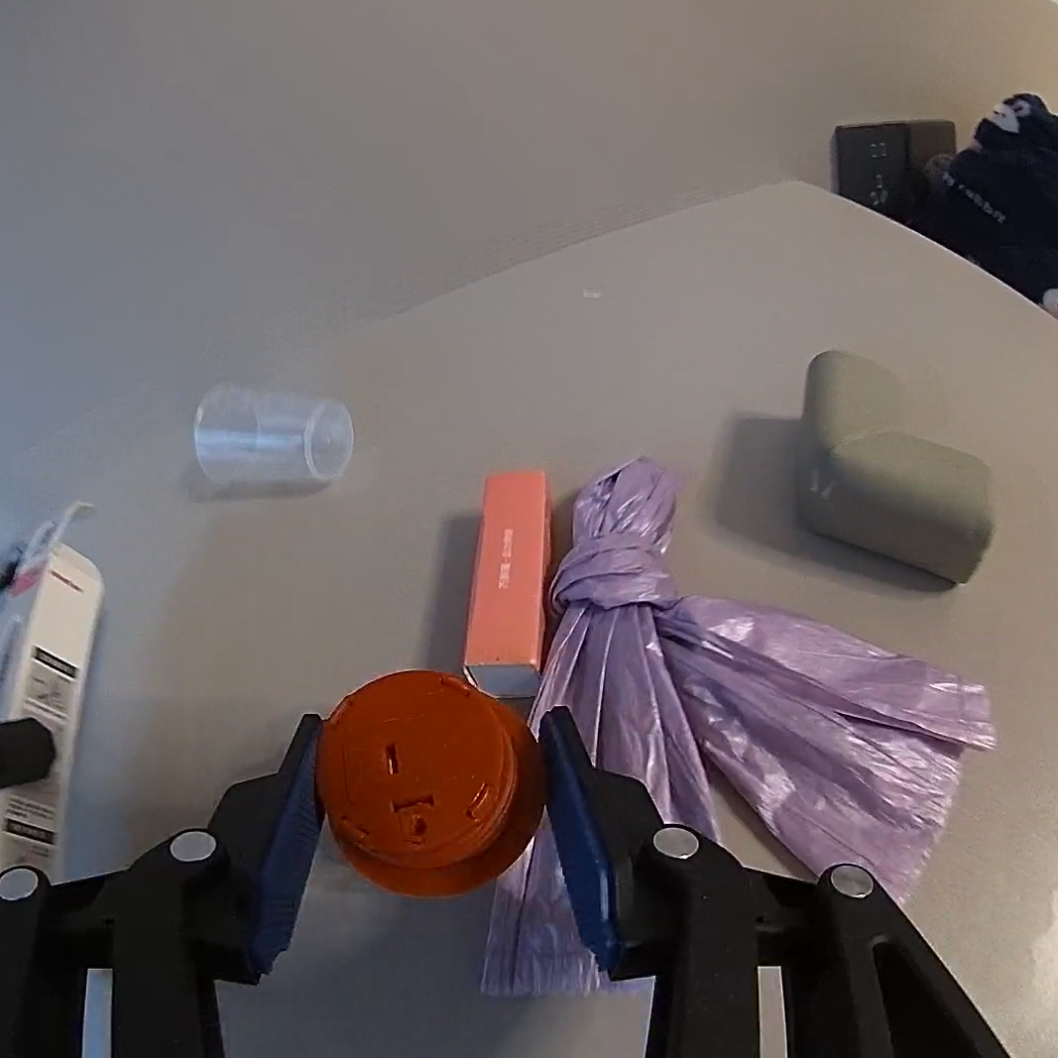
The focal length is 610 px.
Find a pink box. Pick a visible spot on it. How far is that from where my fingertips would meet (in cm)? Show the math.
Where the fingertips would meet: at (447, 745), depth: about 12.9 cm
Pink box: at (510, 580), depth: about 15.9 cm
Forward = object depth - fingertip depth = 15.9 - 12.9 = 3.0 cm
Right of the fingertips: about 1.7 cm
Down from the fingertips: about -3.6 cm
Straight-line distance = sqrt(forward^2 + right^2 + down^2) = sqrt(3.0^2 + 1.7^2 + (-3.6)^2) = 5.0 cm
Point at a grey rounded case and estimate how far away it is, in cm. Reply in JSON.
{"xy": [896, 486], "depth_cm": 12.5}
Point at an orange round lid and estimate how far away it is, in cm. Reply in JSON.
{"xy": [429, 784], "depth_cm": 9.7}
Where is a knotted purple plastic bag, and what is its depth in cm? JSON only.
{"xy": [714, 663], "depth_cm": 13.1}
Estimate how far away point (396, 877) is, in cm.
9.7
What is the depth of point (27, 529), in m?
0.32
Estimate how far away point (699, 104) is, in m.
0.25
